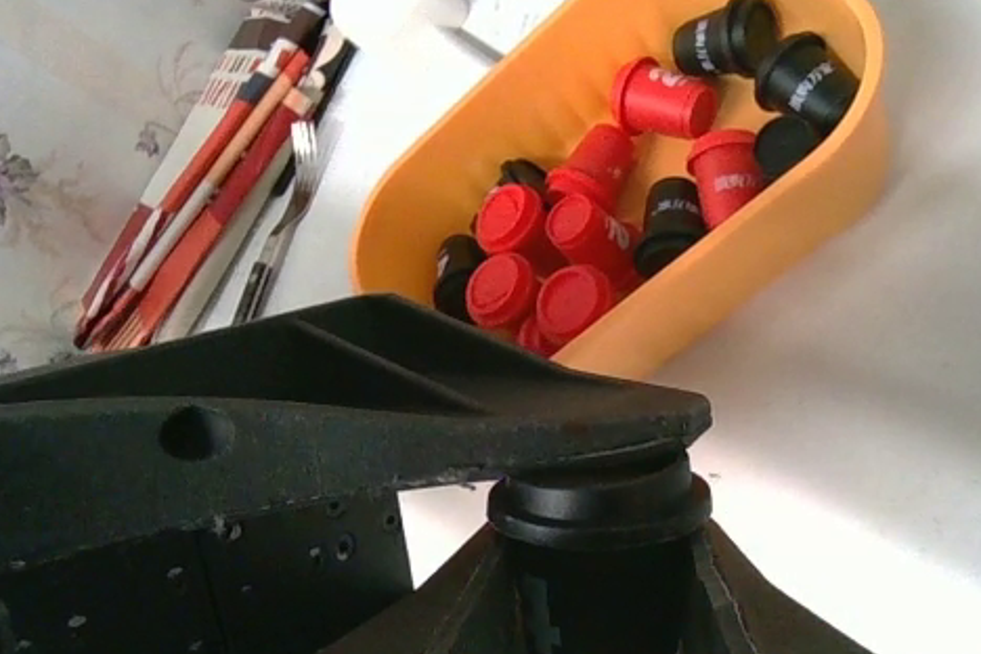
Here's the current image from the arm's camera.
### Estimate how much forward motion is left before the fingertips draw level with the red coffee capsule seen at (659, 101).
~27.8 centimeters

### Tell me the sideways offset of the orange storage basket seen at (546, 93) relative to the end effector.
left by 2.2 centimeters

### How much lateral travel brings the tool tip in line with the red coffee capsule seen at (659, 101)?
right by 3.1 centimeters

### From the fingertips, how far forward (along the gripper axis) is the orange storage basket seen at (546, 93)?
~30.4 centimeters

